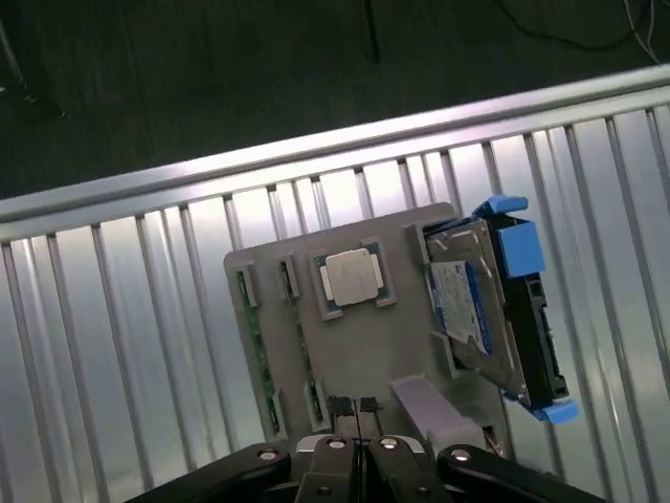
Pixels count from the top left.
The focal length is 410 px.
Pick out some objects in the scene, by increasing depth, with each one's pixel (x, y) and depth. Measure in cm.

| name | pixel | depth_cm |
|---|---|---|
| hard disk drive | [484, 280] | 23.3 |
| green ram module | [252, 323] | 34.1 |
| green ram module | [292, 300] | 35.3 |
| gray plastic tray | [358, 351] | 35.7 |

